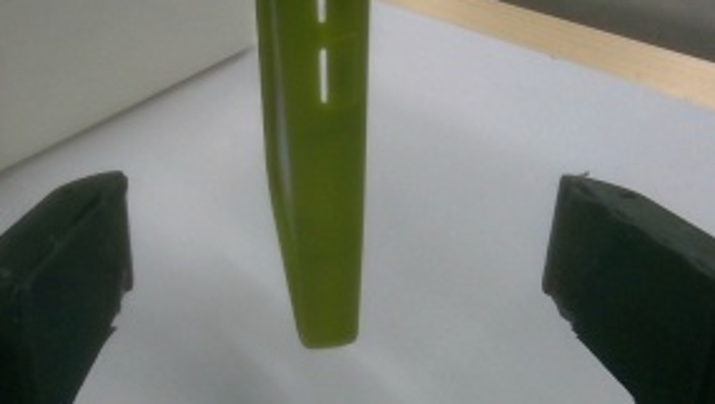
closest to cam between pixel (48, 53) and pixel (427, 357)?
A) pixel (48, 53) B) pixel (427, 357)
-> B)
Give the depth of pixel (508, 79) relative to the camera.
A) 55 cm B) 35 cm
-> B)
From the camera, how far is pixel (482, 217)?
A) 88 cm B) 48 cm C) 26 cm D) 161 cm
-> C)
